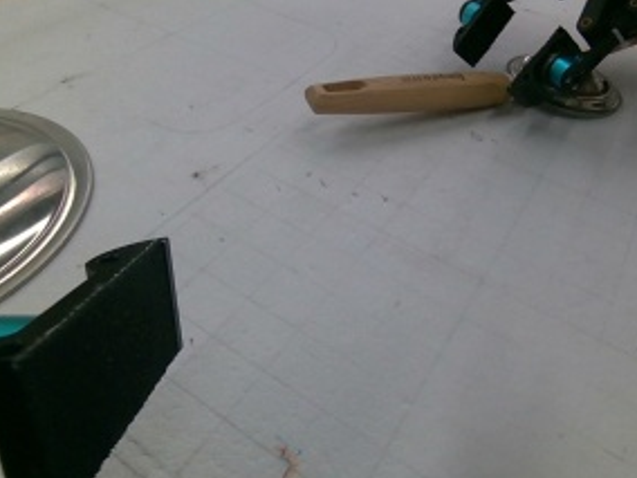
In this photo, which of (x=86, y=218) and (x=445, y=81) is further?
(x=445, y=81)

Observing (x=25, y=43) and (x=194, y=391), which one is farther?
(x=25, y=43)

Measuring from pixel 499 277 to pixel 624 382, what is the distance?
58 mm

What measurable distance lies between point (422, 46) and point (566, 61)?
11.1 centimetres

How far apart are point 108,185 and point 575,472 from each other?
0.714ft

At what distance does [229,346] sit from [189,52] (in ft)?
0.706

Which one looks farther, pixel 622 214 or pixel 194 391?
pixel 622 214

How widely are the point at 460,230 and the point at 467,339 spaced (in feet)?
0.183

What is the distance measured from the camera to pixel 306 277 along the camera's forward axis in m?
0.195

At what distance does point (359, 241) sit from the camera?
208mm

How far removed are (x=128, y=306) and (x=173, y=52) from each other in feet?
0.892

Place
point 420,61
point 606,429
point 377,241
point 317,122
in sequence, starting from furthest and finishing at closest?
point 420,61 → point 317,122 → point 377,241 → point 606,429

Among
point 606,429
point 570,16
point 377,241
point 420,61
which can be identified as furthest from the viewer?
point 570,16

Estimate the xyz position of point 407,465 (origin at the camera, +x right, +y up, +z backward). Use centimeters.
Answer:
(2.7, -6.9, -14.7)

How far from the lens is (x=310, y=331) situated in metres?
0.179

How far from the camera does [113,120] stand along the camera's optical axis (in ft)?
0.866

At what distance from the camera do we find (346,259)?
0.201 m

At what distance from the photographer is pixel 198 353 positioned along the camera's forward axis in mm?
173

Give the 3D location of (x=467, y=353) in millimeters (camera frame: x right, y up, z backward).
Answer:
(54, -41, -172)

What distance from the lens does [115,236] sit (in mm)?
209

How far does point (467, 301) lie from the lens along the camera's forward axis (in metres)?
0.186

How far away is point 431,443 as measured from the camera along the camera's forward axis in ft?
0.496

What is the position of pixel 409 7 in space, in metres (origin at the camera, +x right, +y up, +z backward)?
(0.071, 0.180, -0.369)
